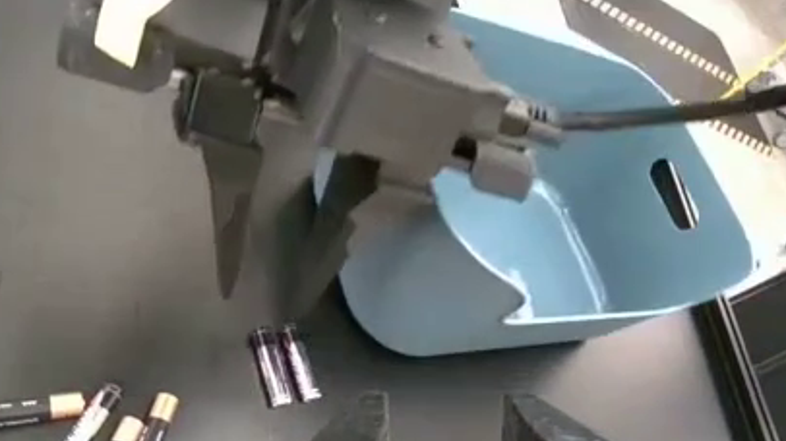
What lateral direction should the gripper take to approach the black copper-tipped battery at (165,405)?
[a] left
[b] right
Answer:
a
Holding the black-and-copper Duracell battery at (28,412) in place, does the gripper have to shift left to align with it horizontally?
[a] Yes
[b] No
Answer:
a
